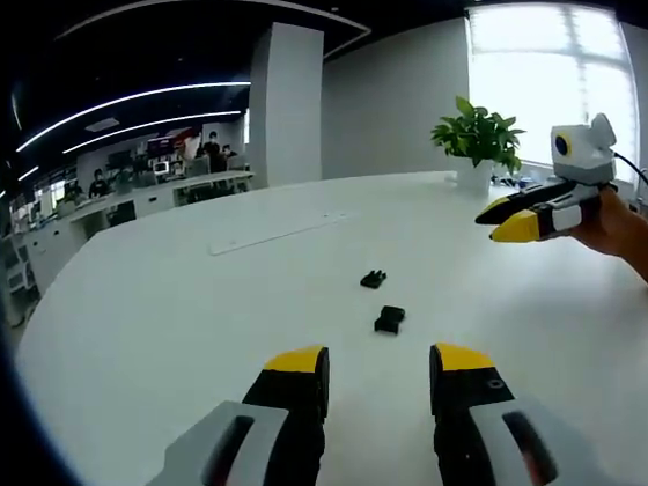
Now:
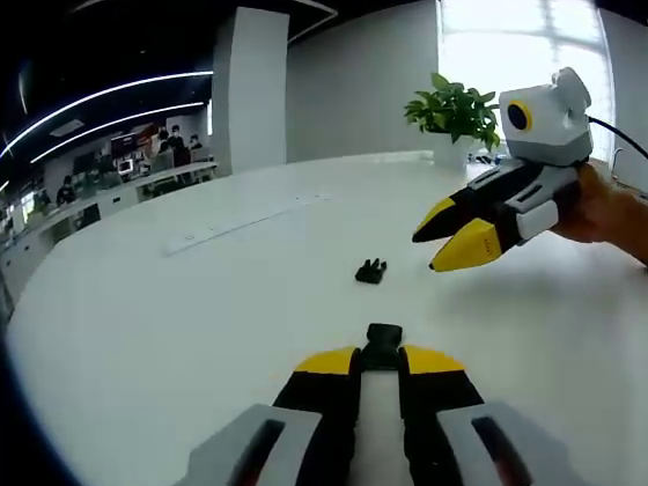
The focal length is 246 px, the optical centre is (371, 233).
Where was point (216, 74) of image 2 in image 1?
[254, 85]
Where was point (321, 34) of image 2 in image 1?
[355, 51]
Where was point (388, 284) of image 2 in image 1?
[387, 288]
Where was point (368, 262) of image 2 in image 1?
[373, 272]
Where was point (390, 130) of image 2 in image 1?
[420, 148]
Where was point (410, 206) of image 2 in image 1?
[421, 228]
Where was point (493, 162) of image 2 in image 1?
[517, 185]
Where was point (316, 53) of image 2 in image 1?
[351, 70]
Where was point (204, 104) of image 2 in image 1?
[241, 113]
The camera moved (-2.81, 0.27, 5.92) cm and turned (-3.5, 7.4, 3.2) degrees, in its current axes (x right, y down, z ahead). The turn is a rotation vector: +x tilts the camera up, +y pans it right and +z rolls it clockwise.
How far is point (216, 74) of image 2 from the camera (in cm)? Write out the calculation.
Match in image 1: (254, 85)
Lens distortion: too large to triangulate
Depth by eye: about 167.7 cm
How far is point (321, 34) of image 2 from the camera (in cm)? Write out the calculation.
Match in image 1: (355, 51)
Lens distortion: too large to triangulate
Depth by eye: about 231.8 cm
